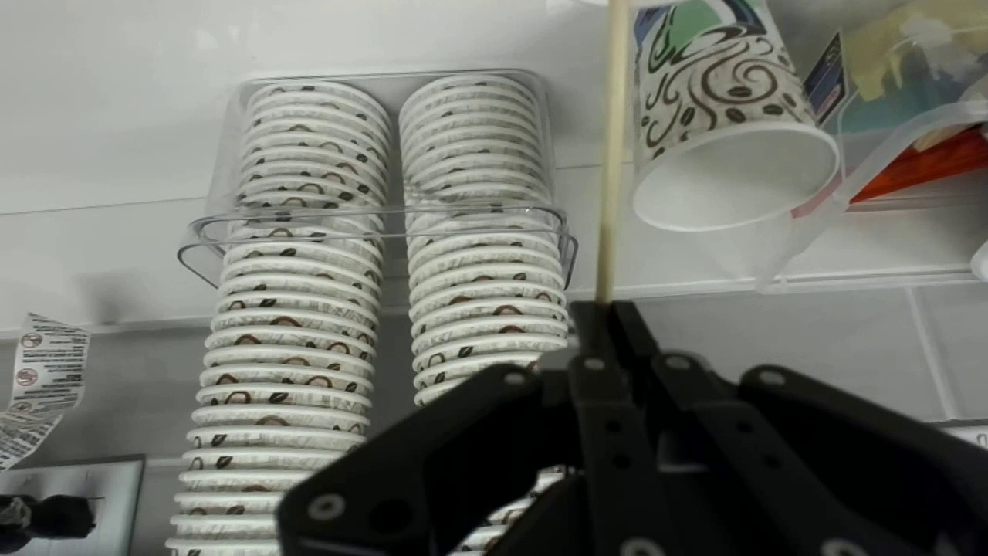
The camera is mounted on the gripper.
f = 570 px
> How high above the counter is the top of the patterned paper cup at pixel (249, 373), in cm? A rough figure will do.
18
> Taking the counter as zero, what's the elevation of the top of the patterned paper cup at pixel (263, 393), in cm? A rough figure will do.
19
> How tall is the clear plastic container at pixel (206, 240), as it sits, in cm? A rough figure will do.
11
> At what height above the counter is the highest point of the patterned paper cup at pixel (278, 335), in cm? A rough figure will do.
16
